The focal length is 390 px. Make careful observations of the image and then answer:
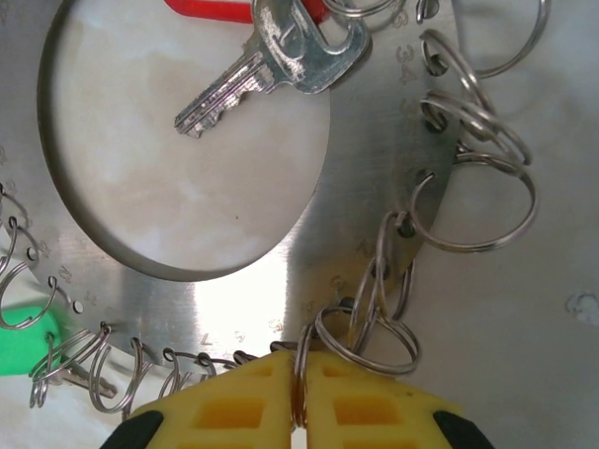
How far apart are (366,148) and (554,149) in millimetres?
37

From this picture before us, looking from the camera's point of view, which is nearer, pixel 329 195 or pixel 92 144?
pixel 329 195

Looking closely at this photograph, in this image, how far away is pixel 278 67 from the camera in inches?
3.49

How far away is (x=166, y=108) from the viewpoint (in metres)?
0.103

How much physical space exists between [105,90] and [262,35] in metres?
0.051

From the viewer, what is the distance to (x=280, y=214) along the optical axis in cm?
9.7

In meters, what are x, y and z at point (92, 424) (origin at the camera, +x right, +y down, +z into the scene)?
(-0.071, 0.069, 0.132)

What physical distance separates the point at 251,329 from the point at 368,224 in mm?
42

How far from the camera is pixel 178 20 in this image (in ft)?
0.322

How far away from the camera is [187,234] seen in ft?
0.352

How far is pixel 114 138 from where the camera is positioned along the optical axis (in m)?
0.110

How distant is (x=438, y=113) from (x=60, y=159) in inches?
4.26

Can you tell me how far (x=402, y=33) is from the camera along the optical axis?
3.12 inches

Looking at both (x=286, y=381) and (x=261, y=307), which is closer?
(x=286, y=381)

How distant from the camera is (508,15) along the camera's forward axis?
0.247 ft

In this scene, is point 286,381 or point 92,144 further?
point 92,144

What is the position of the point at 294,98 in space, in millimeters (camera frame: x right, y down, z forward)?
(-1, -30, 92)
